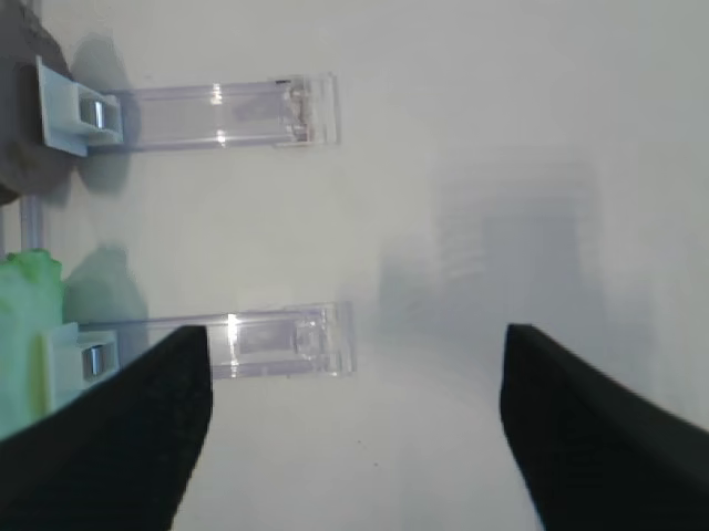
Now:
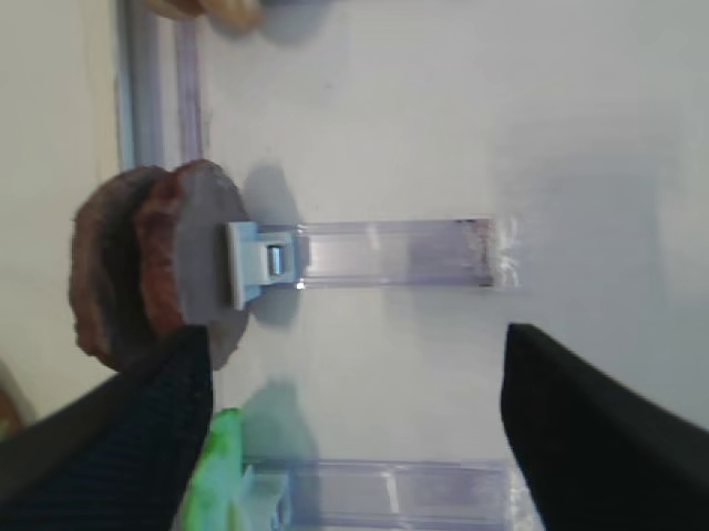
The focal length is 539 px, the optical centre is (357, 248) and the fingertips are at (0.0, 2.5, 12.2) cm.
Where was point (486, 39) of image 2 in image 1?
out of view
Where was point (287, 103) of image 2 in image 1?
out of view
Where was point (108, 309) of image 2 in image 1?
out of view
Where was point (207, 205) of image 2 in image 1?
[13, 39]
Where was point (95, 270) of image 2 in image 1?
out of view
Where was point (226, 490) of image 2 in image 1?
[32, 319]
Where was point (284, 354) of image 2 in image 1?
[115, 221]
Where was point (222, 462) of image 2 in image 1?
[25, 285]
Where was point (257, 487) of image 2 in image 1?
[81, 340]
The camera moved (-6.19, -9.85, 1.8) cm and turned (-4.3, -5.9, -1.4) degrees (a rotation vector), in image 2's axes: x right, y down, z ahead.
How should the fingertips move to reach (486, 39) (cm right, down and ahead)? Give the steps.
In image 1: out of view, so can't triangulate
Estimated depth ≈ 26.8 cm
Right of the camera = (x − centre x) × depth / focal length = (486 − 357) × 26.8 / 539 = 6.4 cm
Down from the camera = (y − centre y) × depth / focal length = (39 − 248) × 26.8 / 539 = -10.4 cm
Offset = (right, down, depth) − fingertips = (6.4, -10.4, 26.8) − (0.0, 2.5, 12.2) = (6.4, -12.9, 14.6) cm
Between the fingers? no
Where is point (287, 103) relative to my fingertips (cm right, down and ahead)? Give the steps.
In image 1: out of view, so can't triangulate
Estimated depth ≈ 28.2 cm
Right of the camera = (x − centre x) × depth / focal length = (287 − 357) × 28.2 / 539 = -3.7 cm
Down from the camera = (y − centre y) × depth / focal length = (103 − 248) × 28.2 / 539 = -7.6 cm
Offset = (right, down, depth) − fingertips = (-3.7, -7.6, 28.2) − (0.0, 2.5, 12.2) = (-3.7, -10.1, 16.0) cm
Between the fingers? no
